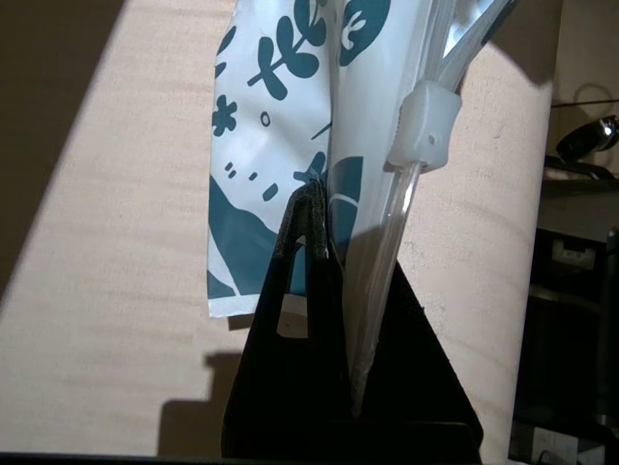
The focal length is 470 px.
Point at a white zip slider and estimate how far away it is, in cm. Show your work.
Location: (430, 107)
Opposite edges: (416, 162), (437, 83)
Size in the image = sqrt((437 - 416)^2 + (162 - 83)^2) = 82 px
True size ≈ 1.3 cm
Depth = focal length * true size / size in the image = 470 * 1.3 / 82 = 7.5 cm
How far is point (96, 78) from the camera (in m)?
0.212
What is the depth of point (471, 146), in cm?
19.9
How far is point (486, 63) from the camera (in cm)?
21.0
